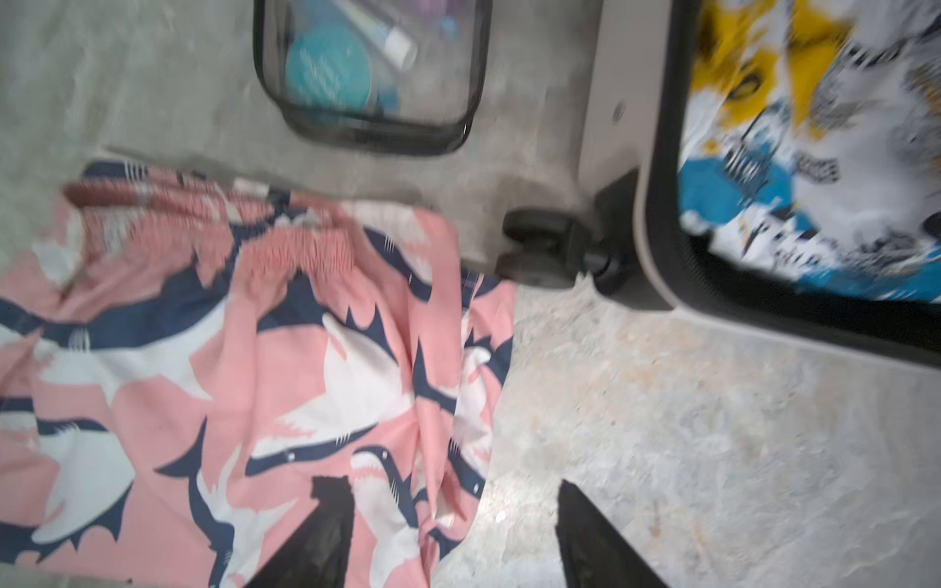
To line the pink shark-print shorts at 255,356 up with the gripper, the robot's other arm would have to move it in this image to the right.
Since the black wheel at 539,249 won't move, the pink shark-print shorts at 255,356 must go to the right in the image to meet it.
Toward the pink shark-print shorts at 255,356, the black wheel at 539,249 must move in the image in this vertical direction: down.
